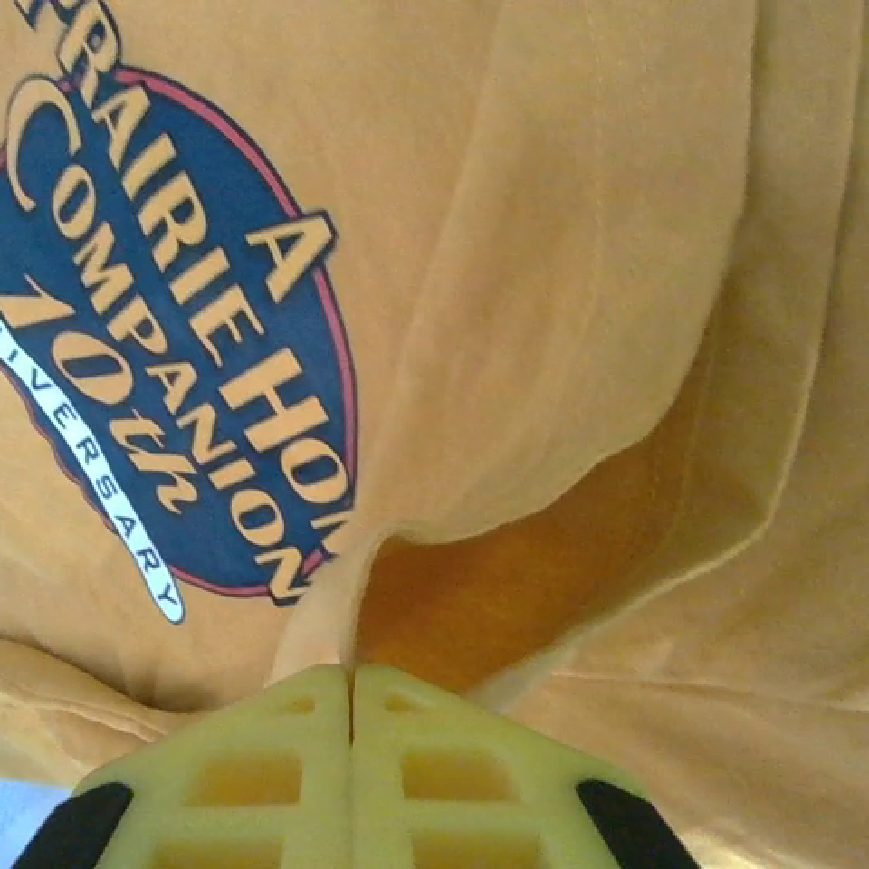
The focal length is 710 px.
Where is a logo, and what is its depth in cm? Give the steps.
Position in the image: (143, 279)
Endpoints: (18, 87), (335, 543)
Size in pixels = √((335 − 18)² + (543 − 87)²) = 555 px
Actual size ≈ 15.7 cm
Depth = focal length × actual size / size in pixels = 710 × 15.7 / 555 = 20.1 cm
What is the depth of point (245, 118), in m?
0.156
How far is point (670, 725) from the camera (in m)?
0.142
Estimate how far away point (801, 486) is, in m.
0.112
